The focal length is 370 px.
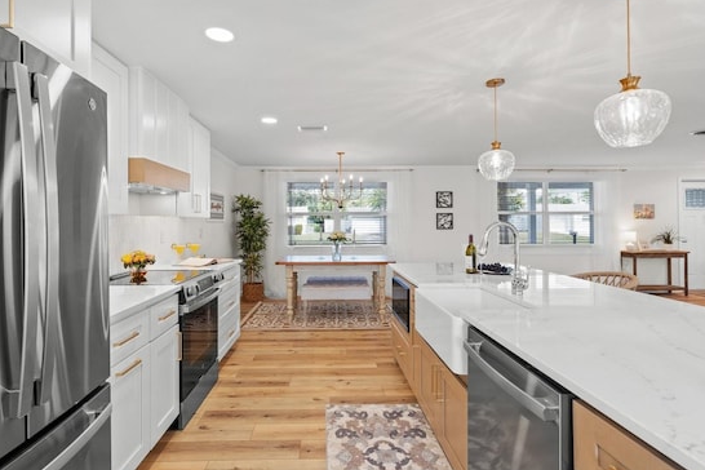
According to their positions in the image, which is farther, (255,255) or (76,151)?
(255,255)

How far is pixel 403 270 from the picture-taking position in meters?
3.12

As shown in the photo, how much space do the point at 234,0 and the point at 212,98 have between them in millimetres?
1488

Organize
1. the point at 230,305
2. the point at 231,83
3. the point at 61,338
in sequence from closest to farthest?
the point at 61,338 < the point at 231,83 < the point at 230,305

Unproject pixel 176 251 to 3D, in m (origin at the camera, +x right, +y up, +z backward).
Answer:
(-1.73, -0.16, -3.56)

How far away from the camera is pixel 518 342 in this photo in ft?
3.79

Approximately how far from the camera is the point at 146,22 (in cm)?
184

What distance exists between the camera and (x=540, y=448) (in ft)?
3.43

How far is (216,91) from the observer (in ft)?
9.33

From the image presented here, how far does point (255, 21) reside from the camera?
6.11 feet

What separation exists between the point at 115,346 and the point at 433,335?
1.44 meters

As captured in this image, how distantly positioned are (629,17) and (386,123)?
2237mm

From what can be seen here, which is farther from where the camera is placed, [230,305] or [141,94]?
[230,305]

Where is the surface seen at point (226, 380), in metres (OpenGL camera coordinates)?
(-1.05, -1.20, -3.09)

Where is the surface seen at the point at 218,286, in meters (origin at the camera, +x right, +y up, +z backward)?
(-1.14, -0.43, -3.14)

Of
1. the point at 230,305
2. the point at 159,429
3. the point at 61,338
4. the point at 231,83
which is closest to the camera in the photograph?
the point at 61,338

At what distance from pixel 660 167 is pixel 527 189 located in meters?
2.48

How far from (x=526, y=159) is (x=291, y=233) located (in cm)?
421

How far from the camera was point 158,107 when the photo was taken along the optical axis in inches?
104

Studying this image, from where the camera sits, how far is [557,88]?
295 centimetres

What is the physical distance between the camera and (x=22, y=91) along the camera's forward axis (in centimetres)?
82

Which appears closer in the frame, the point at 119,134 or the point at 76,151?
the point at 76,151

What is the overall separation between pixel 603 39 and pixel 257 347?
376 centimetres
